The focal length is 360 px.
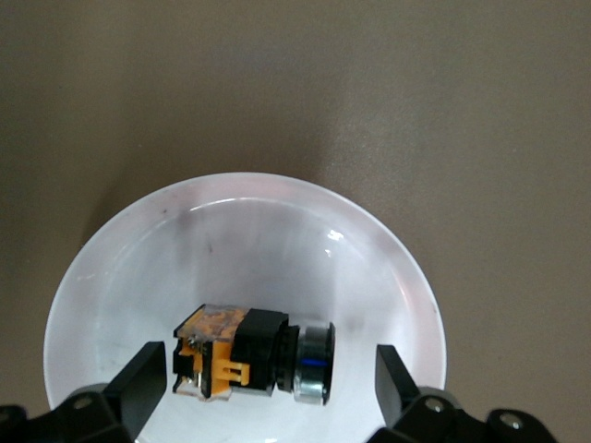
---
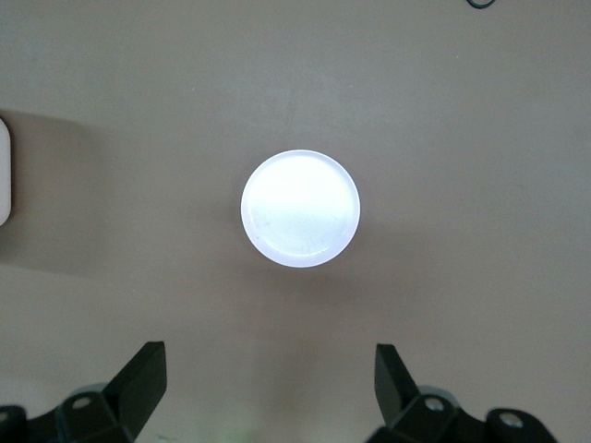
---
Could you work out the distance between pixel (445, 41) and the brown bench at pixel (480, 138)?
Approximately 6.0 inches
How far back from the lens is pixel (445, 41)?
Approximately 20.5 inches
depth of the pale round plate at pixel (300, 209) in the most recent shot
Approximately 22.5 inches
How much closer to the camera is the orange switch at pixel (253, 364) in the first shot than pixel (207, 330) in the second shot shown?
18.8 inches
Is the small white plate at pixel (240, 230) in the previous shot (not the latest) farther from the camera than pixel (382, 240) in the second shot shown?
No
